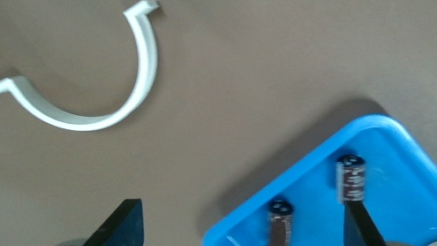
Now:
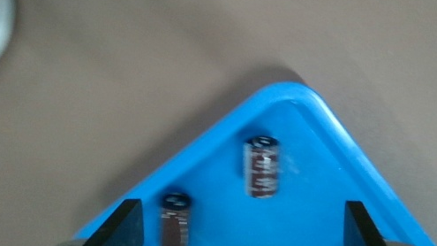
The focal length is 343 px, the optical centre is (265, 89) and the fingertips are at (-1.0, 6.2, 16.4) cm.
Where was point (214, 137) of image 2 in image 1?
[315, 159]
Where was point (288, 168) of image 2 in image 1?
[372, 181]
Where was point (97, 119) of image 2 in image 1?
[218, 143]
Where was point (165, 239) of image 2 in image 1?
[273, 237]
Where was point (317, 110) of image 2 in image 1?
[399, 136]
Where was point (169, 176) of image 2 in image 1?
[276, 189]
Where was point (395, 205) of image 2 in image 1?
out of view
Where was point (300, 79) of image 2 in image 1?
[382, 109]
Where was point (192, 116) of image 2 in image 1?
[292, 140]
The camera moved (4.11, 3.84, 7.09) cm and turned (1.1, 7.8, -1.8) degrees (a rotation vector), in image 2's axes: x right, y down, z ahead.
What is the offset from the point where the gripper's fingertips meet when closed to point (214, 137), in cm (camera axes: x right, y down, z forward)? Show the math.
Match in image 1: (315, 159)
Lens distortion: small
Without the rotation = (315, 159) rotated by (-1.1, -7.8, 1.8) degrees = (266, 166)
Disparity in x = 266 - 214 = 52 px
Pixels from centre = 266 - 265 = 1 px
Depth = (focal length * move right - pixels from centre * move ahead) / disparity = (343 * 4.11 - 1 * 7.09) / 52 = (1409.73 - 7.09) / 52 = 1402.64 / 52 = 27.0 cm
Right of the camera = (x - centre x) * depth / focal length = (214 - 265) * 27.0 / 343 = -4.0 cm
Down from the camera = (y - centre y) * depth / focal length = (137 - 89) * 27.0 / 343 = 3.8 cm
Offset = (right, down, depth) - fingertips = (-4.0, 3.8, 27.0) - (-1.0, 6.2, 16.4) = (-3.0, -2.4, 10.6) cm
Would the fingertips close on that exact spot? no
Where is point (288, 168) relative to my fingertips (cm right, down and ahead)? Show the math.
Match in image 1: (372, 181)
Lens distortion: small
Without the rotation = (372, 181) rotated by (-1.1, -7.8, 1.8) degrees = (320, 188)
Disparity in x = 320 - 288 = 32 px
Pixels from centre = 320 - 265 = 55 px
Depth = (focal length * move right - pixels from centre * move ahead) / disparity = (343 * 4.11 - 55 * 7.09) / 32 = (1409.73 - 389.95) / 32 = 1019.78 / 32 = 31.9 cm
Right of the camera = (x - centre x) * depth / focal length = (288 - 265) * 31.9 / 343 = 2.1 cm
Down from the camera = (y - centre y) * depth / focal length = (168 - 89) * 31.9 / 343 = 7.3 cm
Offset = (right, down, depth) - fingertips = (2.1, 7.3, 31.9) - (-1.0, 6.2, 16.4) = (3.1, 1.1, 15.5) cm
Would the fingertips close on that exact spot? no
